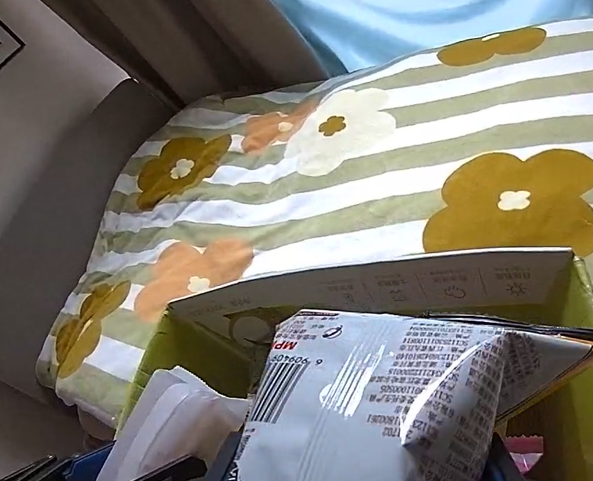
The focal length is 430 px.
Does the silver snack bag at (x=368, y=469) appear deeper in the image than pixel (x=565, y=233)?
No
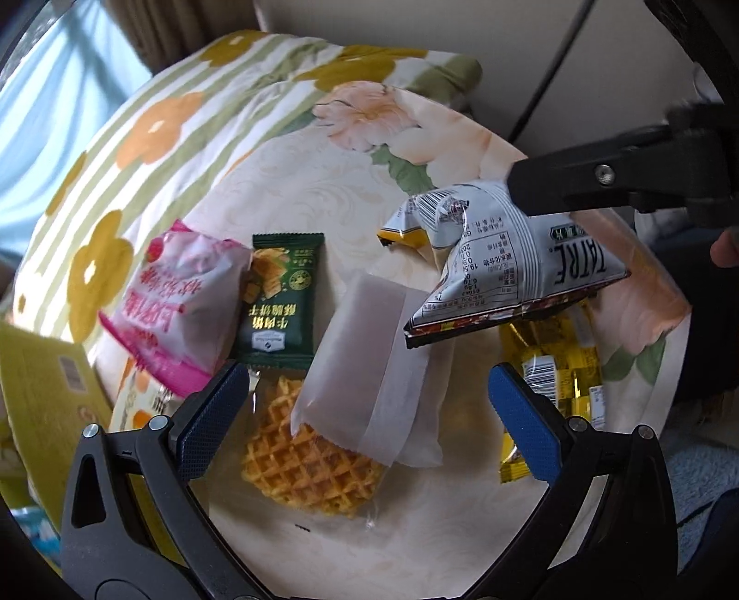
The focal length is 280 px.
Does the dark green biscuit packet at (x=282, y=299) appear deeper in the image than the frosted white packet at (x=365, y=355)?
Yes
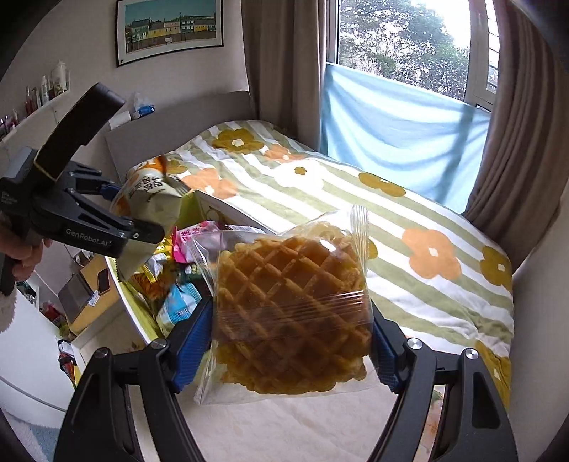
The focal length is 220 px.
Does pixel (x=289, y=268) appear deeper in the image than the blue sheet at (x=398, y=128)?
No
